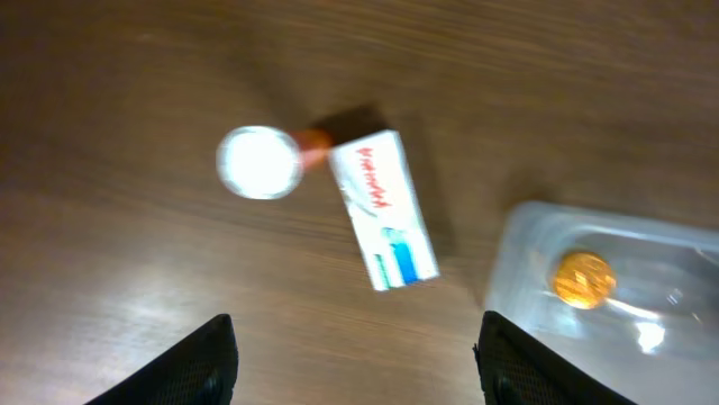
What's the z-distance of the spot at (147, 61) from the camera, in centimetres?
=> 29.8cm from the camera.
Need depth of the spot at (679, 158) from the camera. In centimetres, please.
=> Around 27.8cm.
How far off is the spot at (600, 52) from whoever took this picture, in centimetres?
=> Close to 26.8cm.
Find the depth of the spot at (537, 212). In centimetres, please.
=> Its depth is about 29.6cm.
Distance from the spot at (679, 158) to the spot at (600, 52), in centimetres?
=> About 10.3cm.
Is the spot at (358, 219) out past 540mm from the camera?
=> no
